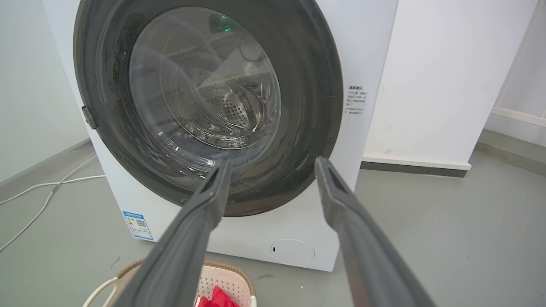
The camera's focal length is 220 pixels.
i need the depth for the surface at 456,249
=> 666 millimetres
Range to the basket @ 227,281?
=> 475 millimetres
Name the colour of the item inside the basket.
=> The item in the basket is red.
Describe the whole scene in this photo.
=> A front-loading washing machine stands on a grey floor against pale walls, with a dark-rimmed round door and a metal drum visible behind it. Two dark gripper fingers reach in from the bottom edge, and a light basket holding something red sits in front of the machine. A pale cable runs along the floor on the left.
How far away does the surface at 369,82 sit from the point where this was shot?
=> 341 millimetres
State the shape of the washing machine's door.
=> Round, like a circle
